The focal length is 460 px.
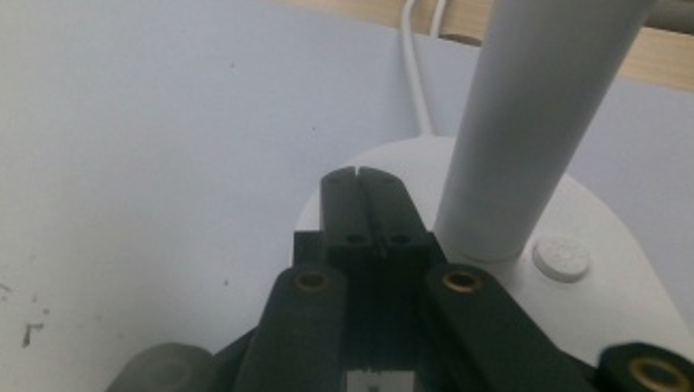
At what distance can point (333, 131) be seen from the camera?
0.681 ft

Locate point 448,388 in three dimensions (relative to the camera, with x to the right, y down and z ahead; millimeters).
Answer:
(14, 27, 67)

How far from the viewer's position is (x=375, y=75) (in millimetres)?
235

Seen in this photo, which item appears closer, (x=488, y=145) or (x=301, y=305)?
(x=301, y=305)

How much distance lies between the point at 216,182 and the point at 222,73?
0.251ft

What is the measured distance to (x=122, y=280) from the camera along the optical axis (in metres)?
0.155

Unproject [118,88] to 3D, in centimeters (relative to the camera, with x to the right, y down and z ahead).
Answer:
(-11.6, -5.4, 22.5)

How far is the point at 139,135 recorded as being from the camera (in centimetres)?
20.3

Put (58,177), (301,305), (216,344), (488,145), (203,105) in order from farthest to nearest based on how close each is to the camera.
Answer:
1. (203,105)
2. (58,177)
3. (216,344)
4. (488,145)
5. (301,305)

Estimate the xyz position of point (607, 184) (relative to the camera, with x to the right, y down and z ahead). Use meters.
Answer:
(0.105, -0.005, 0.193)

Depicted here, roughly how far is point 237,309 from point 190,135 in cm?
9.1

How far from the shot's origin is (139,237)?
167 mm

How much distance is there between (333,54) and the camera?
247 mm

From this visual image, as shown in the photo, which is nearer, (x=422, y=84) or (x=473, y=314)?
(x=473, y=314)

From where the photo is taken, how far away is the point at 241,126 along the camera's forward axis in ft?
0.681

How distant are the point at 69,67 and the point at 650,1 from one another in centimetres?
26.1

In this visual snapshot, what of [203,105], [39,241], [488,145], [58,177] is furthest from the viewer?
[203,105]

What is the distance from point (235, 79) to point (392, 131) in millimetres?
86

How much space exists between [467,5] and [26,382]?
32.0 cm

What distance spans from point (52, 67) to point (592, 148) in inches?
10.68

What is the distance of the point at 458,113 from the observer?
216mm

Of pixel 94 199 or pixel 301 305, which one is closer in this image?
pixel 301 305

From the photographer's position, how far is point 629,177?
7.72 inches
